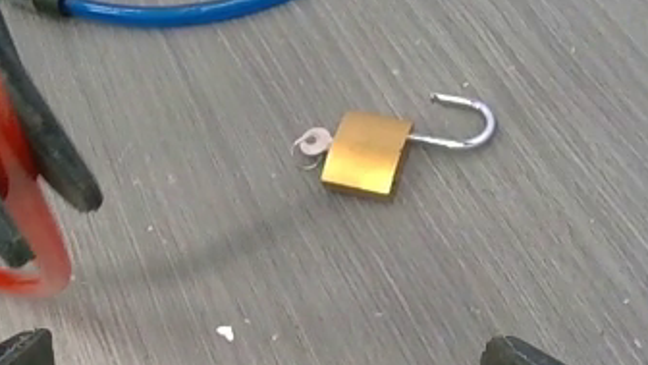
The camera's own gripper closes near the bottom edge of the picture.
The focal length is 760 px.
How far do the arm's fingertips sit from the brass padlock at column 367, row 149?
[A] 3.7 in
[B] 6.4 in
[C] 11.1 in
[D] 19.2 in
C
